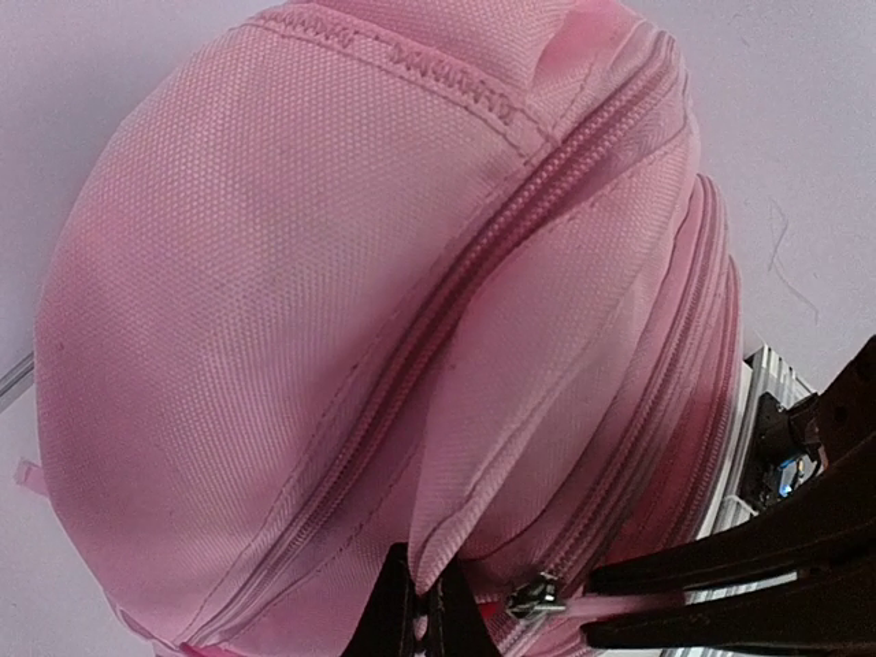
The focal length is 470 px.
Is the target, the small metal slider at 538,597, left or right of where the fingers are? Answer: right
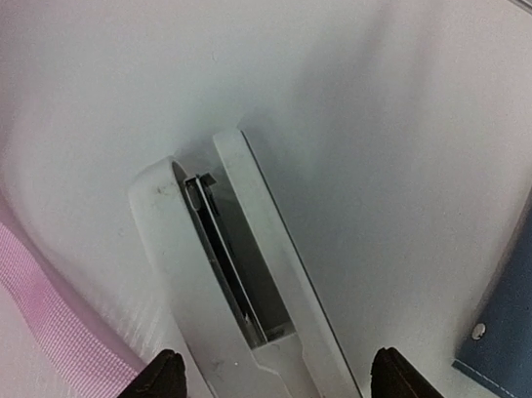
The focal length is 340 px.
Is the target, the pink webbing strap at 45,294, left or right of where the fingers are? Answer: left
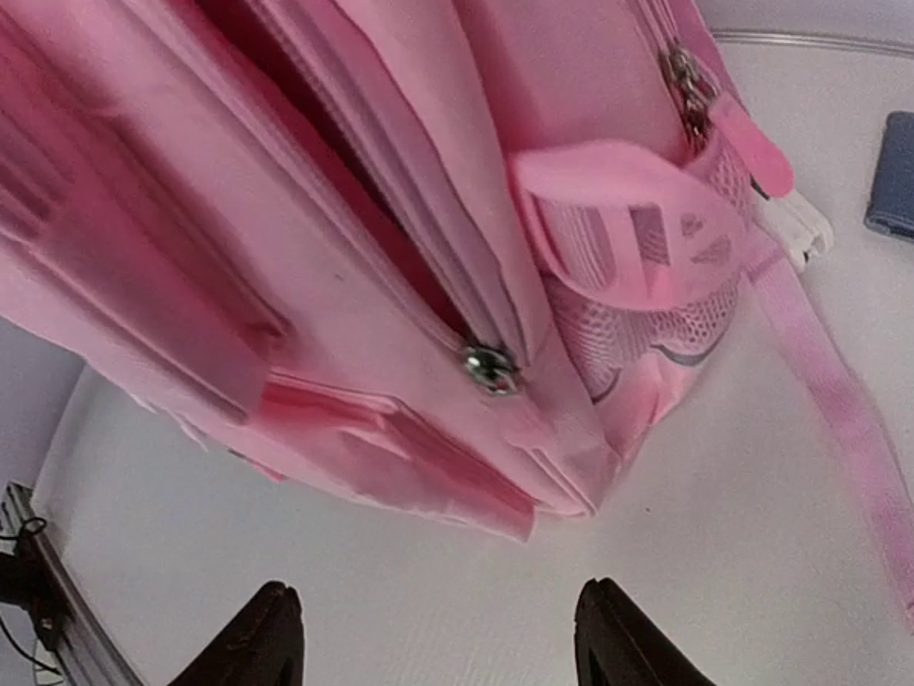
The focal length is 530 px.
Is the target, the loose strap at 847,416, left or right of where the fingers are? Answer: right
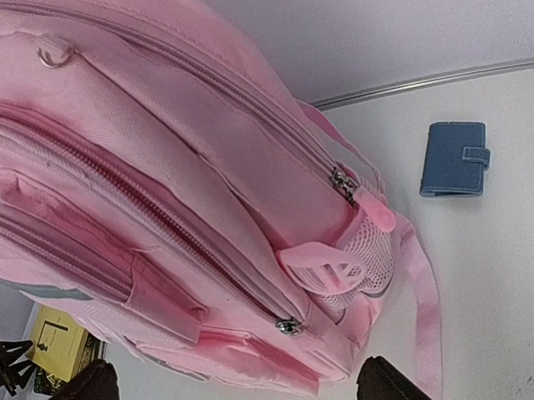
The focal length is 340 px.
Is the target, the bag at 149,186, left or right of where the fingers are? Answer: left
